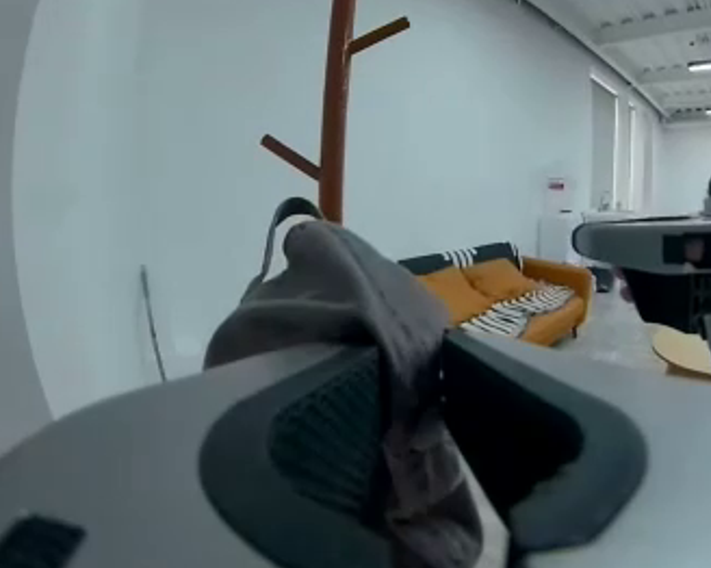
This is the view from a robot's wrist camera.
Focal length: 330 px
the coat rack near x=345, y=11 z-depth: 1 foot
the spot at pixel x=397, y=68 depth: 5 feet
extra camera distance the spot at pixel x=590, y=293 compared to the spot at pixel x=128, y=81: 3 feet
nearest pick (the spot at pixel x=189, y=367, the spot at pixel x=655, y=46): the spot at pixel x=189, y=367
